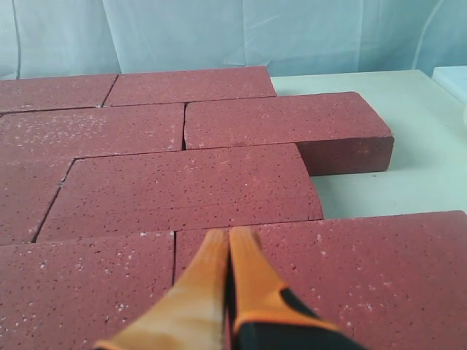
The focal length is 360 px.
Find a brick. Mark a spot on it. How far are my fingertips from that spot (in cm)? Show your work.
Where the fingertips would meet: pixel (230, 255), depth: about 12.0 cm
Brick: pixel (341, 136), depth: about 40.1 cm
Forward = object depth - fingertip depth = 40.1 - 12.0 = 28.1 cm
Right of the fingertips: about 12.1 cm
Down from the fingertips: about -5.8 cm
Total distance = sqrt(forward^2 + right^2 + down^2) = sqrt(28.1^2 + 12.1^2 + (-5.8)^2) = 31.1 cm
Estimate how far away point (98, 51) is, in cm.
67.4
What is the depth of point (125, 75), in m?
0.58
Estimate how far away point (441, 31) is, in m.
0.68
